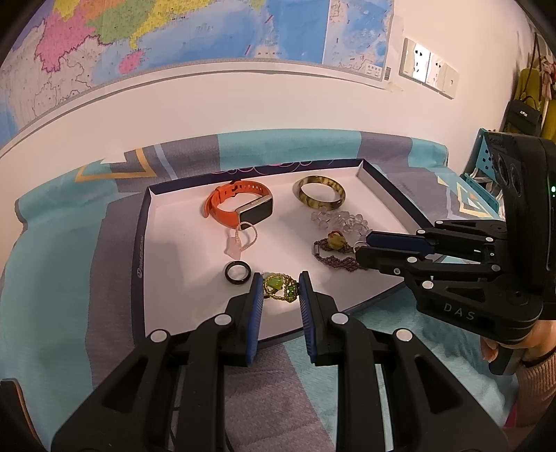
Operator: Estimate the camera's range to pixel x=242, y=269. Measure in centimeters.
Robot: Roughly 18.0 cm.
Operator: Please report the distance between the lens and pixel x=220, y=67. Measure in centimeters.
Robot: Around 22.2 cm.
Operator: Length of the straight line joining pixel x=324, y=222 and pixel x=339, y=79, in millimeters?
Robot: Just about 249 mm.
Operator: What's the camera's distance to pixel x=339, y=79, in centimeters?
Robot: 28.4 cm or so.
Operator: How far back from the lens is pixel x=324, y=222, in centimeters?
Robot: That's 22.4 cm.
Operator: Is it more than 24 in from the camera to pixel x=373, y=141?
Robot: No
